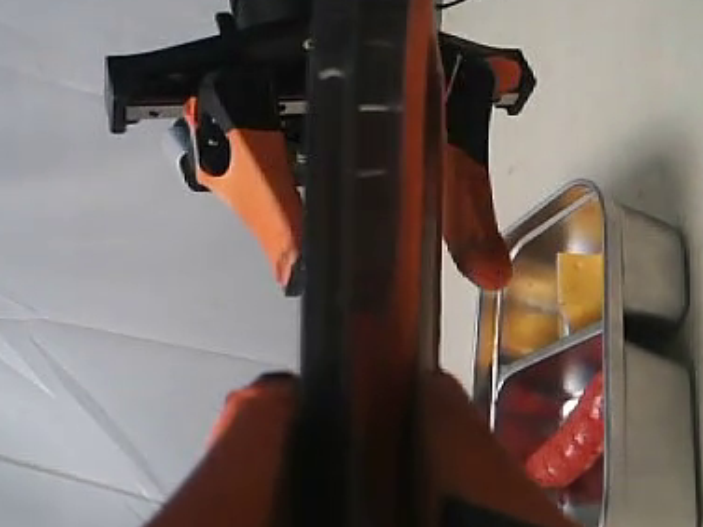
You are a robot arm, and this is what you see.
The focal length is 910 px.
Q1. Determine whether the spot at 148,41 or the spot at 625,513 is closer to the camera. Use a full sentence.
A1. Of the spot at 148,41 and the spot at 625,513, the one in front from the camera's view is the spot at 625,513.

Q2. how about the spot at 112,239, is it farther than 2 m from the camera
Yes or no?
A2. no

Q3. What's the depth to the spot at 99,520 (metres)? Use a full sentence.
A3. From the viewpoint of this photo, the spot at 99,520 is 0.797 m away.

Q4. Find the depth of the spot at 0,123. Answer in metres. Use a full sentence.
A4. The camera sees the spot at 0,123 at a depth of 0.865 m.

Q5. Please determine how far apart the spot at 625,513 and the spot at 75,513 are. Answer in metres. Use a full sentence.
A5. Measured in 3D, the distance from the spot at 625,513 to the spot at 75,513 is 0.510 m.

